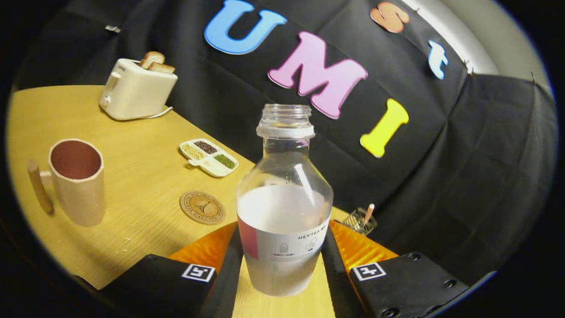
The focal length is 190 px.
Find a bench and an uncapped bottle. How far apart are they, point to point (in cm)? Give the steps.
Bench: pixel (142, 183), depth ≈ 26.2 cm
Uncapped bottle: pixel (285, 206), depth ≈ 9.1 cm
Gap across the image ≈ 26.1 cm
Depth gap = 26.2 − 9.1 = 17.1 cm
Distance = √(gap across the image² + depth gap²) = √(26.1² + 17.1²) = 31.2 cm
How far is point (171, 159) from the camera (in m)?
0.39
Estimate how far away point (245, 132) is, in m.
0.75
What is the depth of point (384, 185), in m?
0.84
